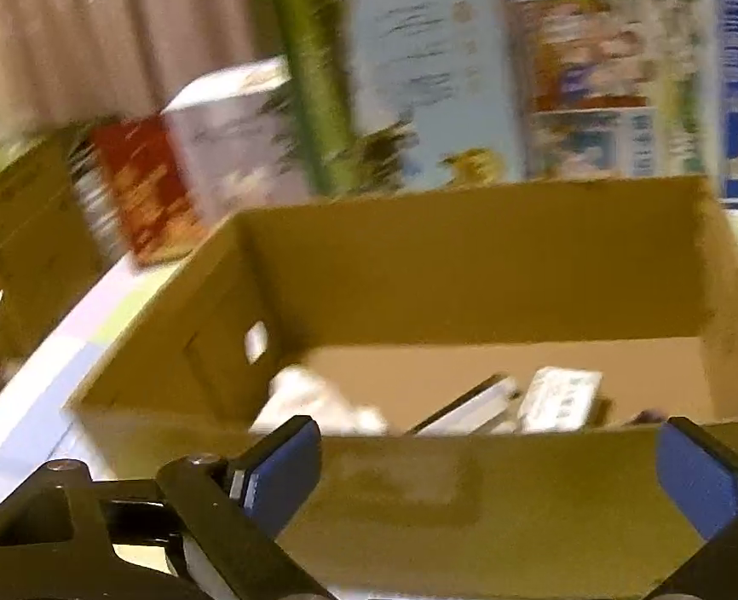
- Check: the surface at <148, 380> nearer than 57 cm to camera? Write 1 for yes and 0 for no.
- 1
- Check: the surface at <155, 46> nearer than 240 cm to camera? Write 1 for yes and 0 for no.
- 1
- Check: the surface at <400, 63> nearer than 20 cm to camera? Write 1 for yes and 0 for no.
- 0
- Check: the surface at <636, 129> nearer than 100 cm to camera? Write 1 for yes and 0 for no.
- 1
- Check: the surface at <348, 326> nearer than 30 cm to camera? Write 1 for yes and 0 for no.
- 0
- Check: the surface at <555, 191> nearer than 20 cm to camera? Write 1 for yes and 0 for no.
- 0
